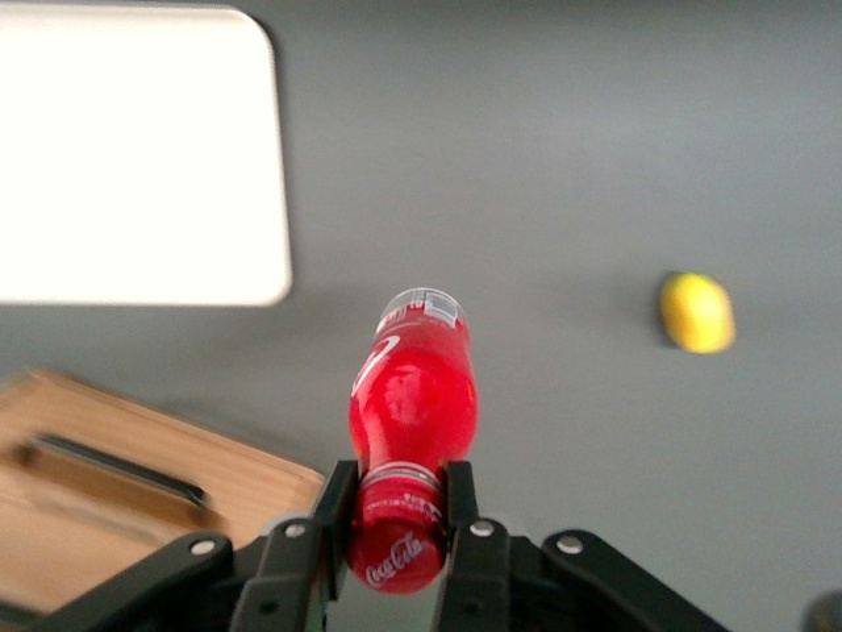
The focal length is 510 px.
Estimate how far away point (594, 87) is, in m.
0.463
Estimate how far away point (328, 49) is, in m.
0.446
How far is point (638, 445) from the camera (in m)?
0.602
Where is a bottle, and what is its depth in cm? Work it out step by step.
Location: (412, 394)
Edges: (351, 440), (471, 441)
Size in the image = √((471 - 351)² + (441 - 440)²) = 120 px
Physical size ≈ 4.2 cm
Depth = focal length · physical size / size in the image = 510 · 4.2 / 120 = 17.9 cm
